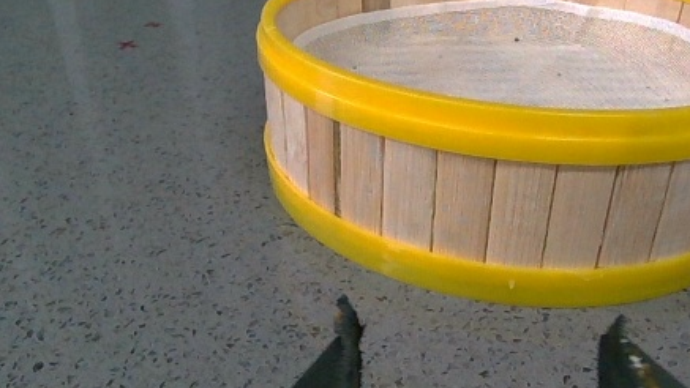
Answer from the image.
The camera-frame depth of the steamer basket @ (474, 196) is 0.187 m.
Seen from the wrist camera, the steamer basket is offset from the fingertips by 0.008 m to the right.
